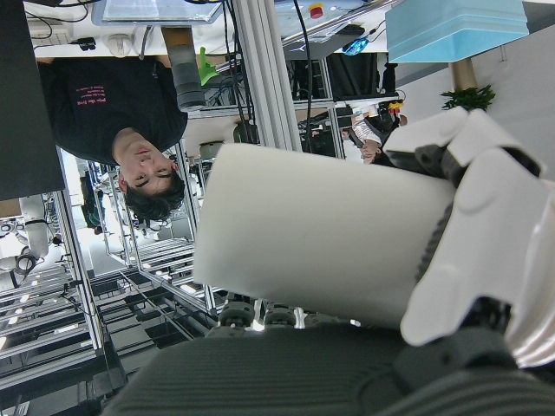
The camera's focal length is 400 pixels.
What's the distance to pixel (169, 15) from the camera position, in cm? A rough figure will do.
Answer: Approximately 94 cm.
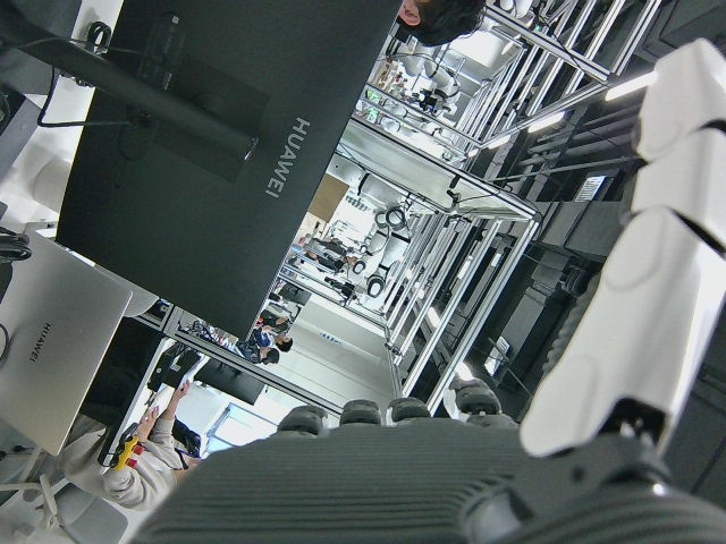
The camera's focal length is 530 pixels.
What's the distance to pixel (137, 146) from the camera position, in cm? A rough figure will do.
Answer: Approximately 70 cm.
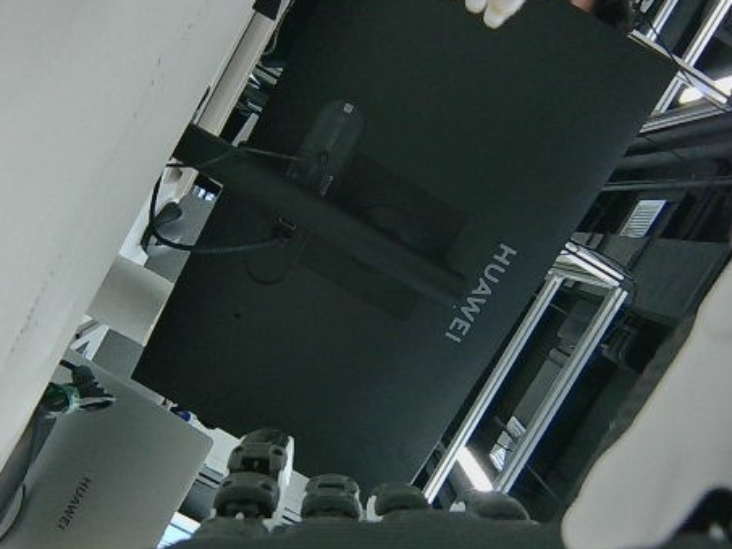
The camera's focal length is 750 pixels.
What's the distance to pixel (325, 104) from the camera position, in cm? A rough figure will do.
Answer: Approximately 71 cm.
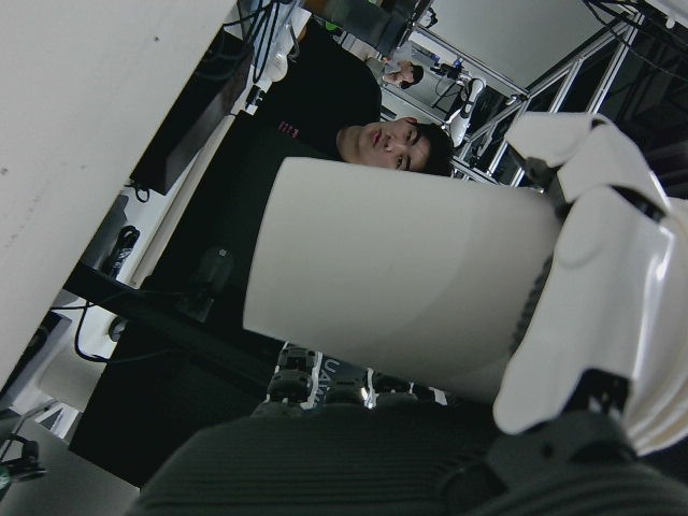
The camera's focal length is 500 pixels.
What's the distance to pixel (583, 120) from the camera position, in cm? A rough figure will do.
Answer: Approximately 11 cm.
